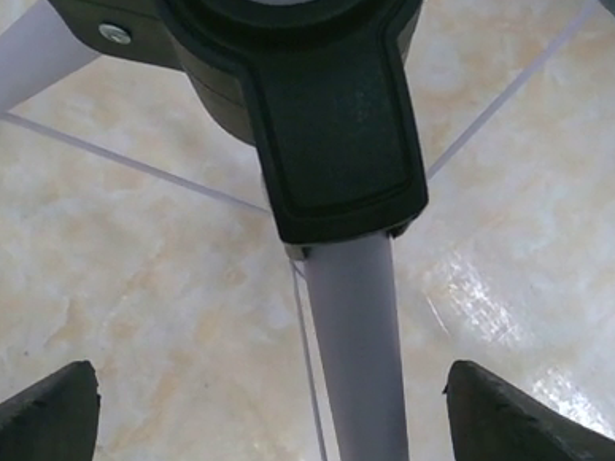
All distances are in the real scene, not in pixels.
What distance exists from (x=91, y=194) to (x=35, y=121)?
0.049 meters

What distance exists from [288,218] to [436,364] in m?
0.245

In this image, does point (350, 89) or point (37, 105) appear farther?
point (37, 105)

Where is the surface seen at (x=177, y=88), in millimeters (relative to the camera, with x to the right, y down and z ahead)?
(-64, -69, 340)

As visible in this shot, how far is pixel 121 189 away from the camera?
1.098 ft

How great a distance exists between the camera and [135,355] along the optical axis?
12.65 inches

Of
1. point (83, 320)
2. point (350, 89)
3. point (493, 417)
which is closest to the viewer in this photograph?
point (350, 89)

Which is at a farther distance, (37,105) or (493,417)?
(37,105)

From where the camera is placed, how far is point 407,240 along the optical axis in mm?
319

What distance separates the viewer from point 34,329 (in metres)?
0.327

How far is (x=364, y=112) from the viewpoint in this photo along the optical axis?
0.253 ft

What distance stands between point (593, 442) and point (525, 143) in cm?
24.2

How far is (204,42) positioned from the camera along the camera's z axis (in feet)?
0.254

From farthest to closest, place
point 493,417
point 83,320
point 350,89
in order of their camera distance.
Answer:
point 83,320, point 493,417, point 350,89

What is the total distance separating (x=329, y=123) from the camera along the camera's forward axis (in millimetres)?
77

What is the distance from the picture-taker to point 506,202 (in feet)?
1.043

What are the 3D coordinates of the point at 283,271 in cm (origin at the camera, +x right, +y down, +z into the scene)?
(-1.1, 1.9, 32.2)

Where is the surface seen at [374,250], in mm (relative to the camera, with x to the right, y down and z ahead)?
(8, 3, 87)

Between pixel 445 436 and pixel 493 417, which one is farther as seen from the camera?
pixel 445 436

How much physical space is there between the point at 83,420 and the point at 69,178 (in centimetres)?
22.6

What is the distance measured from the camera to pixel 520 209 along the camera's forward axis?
31.7 centimetres

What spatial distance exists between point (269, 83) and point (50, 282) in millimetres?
284

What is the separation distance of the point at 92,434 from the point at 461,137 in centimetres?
23.2
